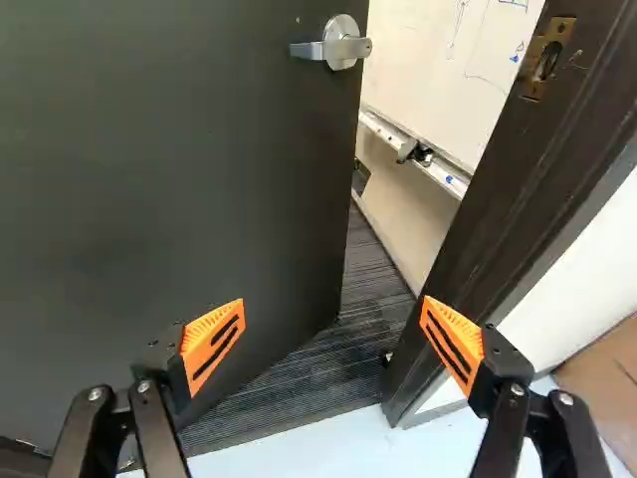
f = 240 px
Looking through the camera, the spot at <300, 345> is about 101.4 cm away.
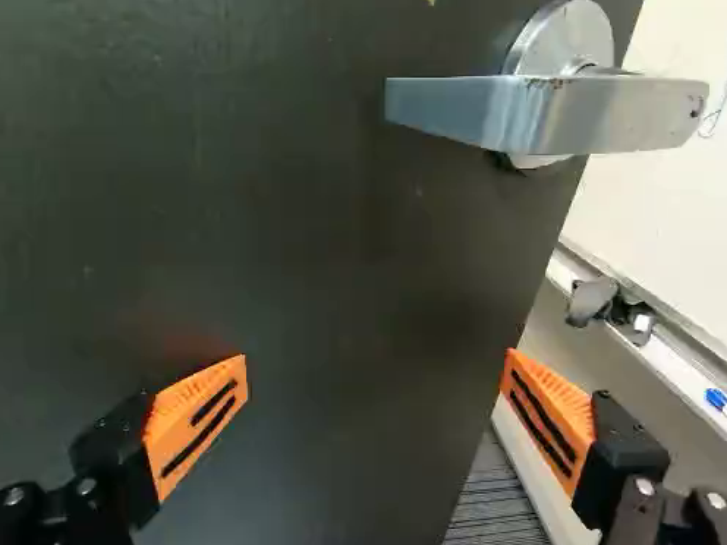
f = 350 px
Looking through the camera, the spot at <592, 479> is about 11.1 cm away.
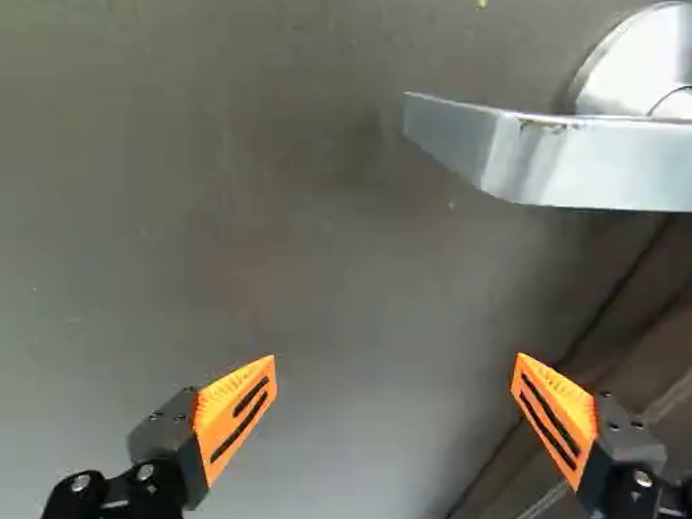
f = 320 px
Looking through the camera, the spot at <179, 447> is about 11.1 cm away.
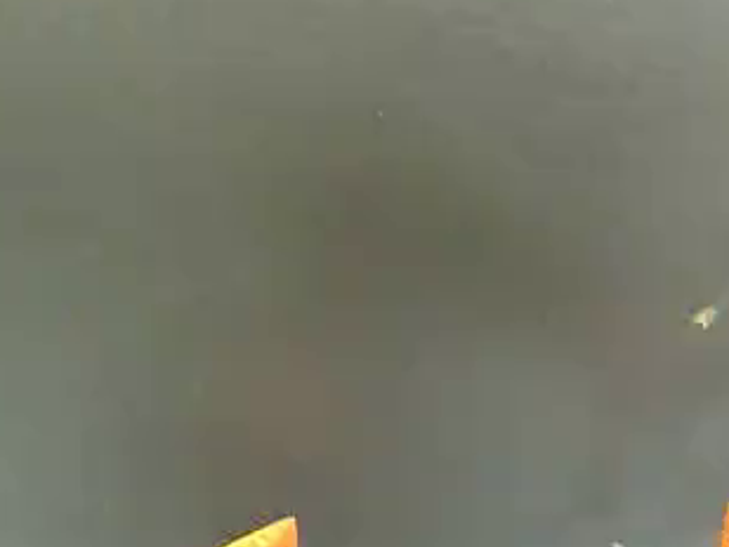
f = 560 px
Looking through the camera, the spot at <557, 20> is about 13.9 cm away.
